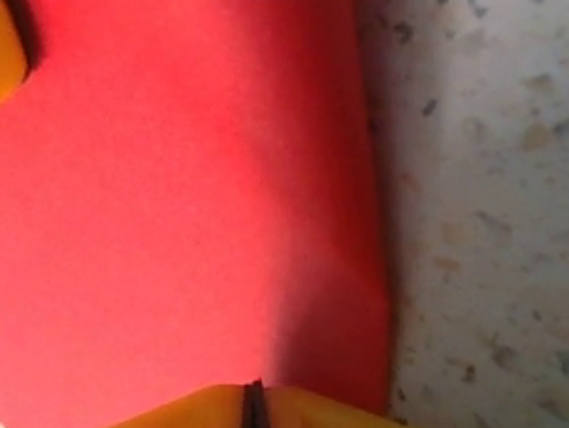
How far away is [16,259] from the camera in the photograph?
5.55 inches

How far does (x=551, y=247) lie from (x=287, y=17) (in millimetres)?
31

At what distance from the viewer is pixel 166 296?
4.25 inches

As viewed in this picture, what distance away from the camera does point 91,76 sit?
9.9 cm

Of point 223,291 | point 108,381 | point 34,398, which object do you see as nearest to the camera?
point 223,291

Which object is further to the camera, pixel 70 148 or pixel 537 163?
pixel 70 148

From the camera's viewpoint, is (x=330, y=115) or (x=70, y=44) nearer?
(x=330, y=115)

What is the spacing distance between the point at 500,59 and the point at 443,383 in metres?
0.04

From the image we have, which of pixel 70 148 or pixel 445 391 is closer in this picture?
pixel 445 391

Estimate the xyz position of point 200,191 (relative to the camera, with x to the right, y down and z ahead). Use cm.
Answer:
(-1.1, -0.3, 9.3)

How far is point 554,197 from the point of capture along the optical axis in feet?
0.20

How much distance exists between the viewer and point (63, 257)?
12.6cm

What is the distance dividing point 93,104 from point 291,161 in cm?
3.9

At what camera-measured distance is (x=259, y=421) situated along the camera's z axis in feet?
0.26

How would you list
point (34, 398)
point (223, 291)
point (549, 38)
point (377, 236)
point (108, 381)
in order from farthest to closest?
point (34, 398) → point (108, 381) → point (223, 291) → point (377, 236) → point (549, 38)

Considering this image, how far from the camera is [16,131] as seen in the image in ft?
0.39

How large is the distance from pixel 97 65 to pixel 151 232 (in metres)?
0.03

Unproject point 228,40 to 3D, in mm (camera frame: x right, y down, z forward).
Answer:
(-6, -17, 73)

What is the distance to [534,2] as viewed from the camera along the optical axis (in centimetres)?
5.6

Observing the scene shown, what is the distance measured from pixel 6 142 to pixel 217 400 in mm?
65

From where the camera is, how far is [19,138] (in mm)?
120

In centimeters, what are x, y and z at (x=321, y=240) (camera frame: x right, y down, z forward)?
(0.4, 0.3, 8.0)

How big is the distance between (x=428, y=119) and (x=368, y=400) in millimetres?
36
